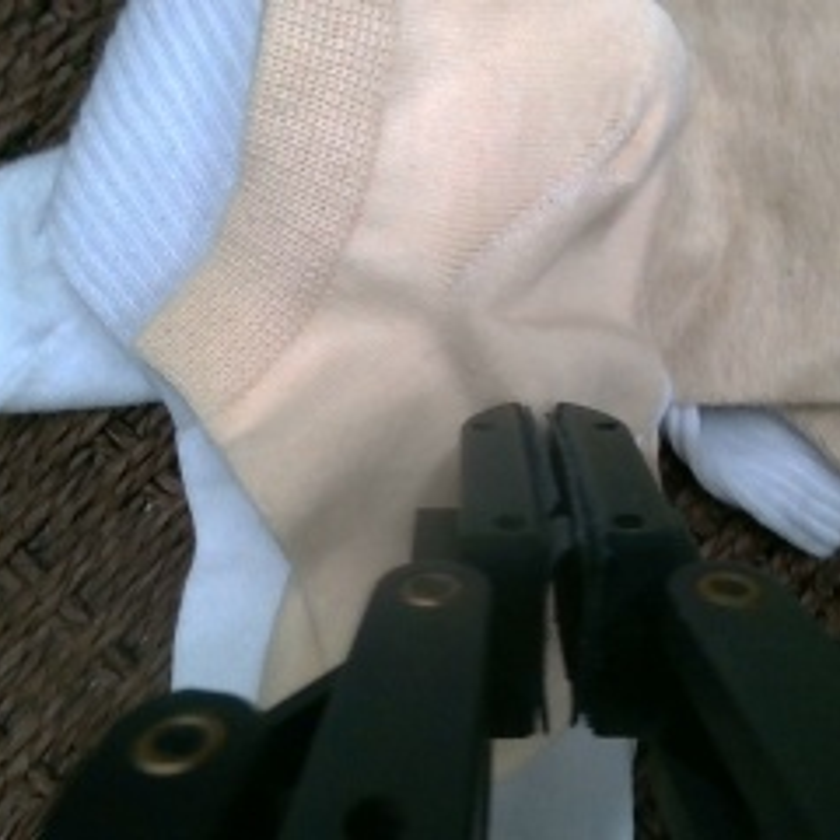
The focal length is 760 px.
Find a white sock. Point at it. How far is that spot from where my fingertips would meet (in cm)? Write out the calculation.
Where the fingertips would meet: at (530, 470), depth ≈ 11.4 cm
White sock: at (757, 463), depth ≈ 15.2 cm
Ahead = object depth - fingertip depth = 15.2 - 11.4 = 3.8 cm
Right of the fingertips ≈ 4.9 cm
Down from the fingertips ≈ 0.1 cm
Distance = √(ahead² + right² + down²) = √(3.8² + 4.9² + 0.1²) = 6.2 cm
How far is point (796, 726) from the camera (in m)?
0.05
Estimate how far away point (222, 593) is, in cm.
12.9
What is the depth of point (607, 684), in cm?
8.0
